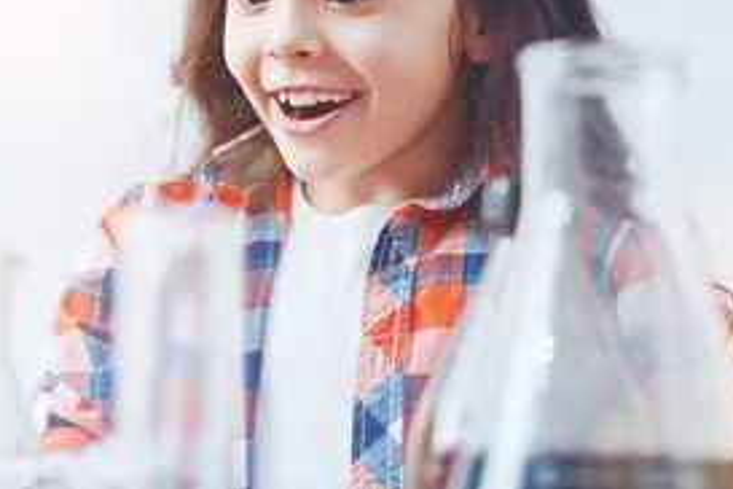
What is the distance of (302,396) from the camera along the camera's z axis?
871 millimetres

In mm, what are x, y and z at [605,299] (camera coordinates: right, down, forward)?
(74, 17, 565)

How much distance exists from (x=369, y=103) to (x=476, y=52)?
6 centimetres

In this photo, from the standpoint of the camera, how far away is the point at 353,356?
869 mm

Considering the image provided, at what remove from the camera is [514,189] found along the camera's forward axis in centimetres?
83

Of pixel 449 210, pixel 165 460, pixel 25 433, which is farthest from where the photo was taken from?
pixel 449 210

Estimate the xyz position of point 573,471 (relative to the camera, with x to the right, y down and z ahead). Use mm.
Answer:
(60, 65, 529)

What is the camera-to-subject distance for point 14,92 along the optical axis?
95 cm

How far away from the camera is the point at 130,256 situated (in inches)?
20.8

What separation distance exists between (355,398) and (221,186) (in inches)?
5.1

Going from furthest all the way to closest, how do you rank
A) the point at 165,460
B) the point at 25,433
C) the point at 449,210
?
the point at 449,210 → the point at 25,433 → the point at 165,460

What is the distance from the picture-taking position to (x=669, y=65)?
570 mm

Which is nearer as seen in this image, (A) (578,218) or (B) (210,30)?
(A) (578,218)

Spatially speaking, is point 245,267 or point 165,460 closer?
point 165,460

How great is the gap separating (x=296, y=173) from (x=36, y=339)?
15 centimetres

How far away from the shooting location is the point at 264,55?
87cm

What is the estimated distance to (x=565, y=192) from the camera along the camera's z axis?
57 cm

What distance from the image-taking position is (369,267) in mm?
879

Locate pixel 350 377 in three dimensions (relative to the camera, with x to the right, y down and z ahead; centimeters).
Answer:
(-1, 6, 87)

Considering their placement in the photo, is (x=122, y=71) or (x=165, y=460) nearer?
(x=165, y=460)

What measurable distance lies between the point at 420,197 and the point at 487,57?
7cm

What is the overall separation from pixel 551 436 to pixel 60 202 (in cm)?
46

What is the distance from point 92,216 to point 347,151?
0.49 feet
